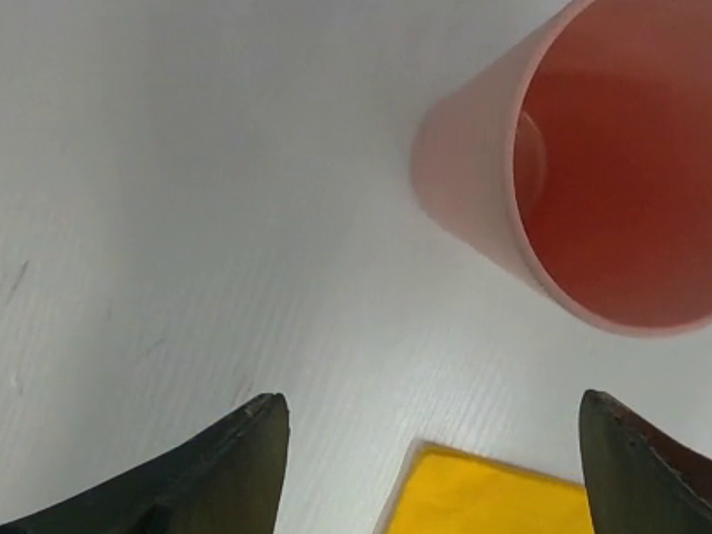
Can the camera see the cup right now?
yes
